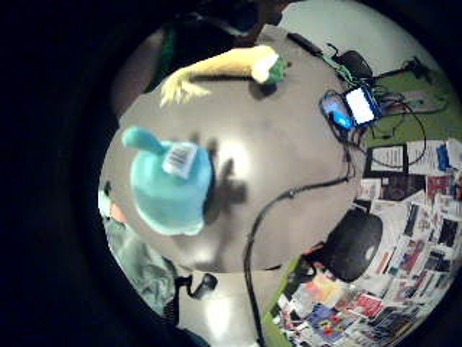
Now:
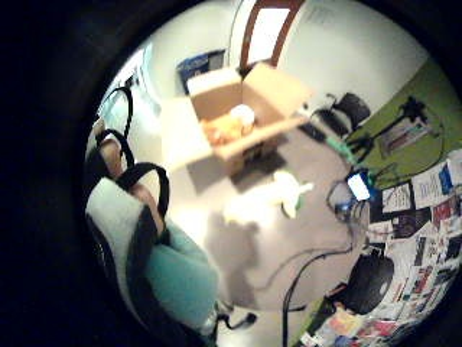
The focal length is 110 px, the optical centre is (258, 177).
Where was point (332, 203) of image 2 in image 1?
[326, 108]
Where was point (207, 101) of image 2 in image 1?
out of view
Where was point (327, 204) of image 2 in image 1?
[318, 106]
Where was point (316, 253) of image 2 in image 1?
[307, 175]
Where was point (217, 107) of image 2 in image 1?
out of view
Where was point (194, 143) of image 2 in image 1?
out of view
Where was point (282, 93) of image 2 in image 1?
out of view
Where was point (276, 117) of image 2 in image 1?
out of view
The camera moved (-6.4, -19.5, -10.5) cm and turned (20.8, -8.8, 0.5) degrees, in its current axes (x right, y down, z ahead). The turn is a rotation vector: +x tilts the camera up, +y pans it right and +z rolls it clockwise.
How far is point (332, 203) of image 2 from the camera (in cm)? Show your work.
In image 1: (326, 108)
Lens distortion: too large to triangulate
Estimated depth: about 36.8 cm
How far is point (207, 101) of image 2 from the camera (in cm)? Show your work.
In image 1: out of view, so can't triangulate
Estimated depth: about 33.3 cm
